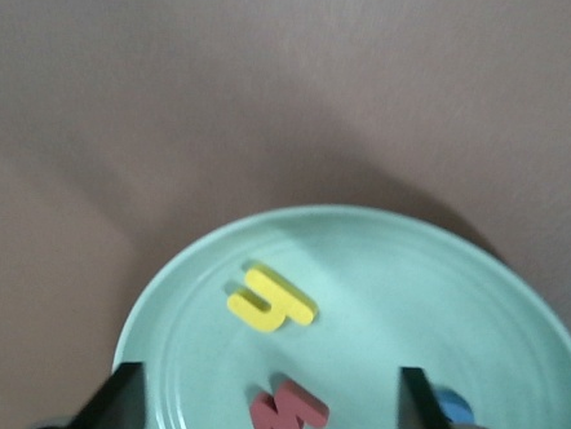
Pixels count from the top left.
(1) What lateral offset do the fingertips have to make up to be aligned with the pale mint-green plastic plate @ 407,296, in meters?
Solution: Right 0.05 meters.
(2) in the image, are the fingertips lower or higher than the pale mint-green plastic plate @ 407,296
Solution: Lower.
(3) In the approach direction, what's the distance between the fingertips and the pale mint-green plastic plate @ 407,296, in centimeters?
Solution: Around 4 centimeters.
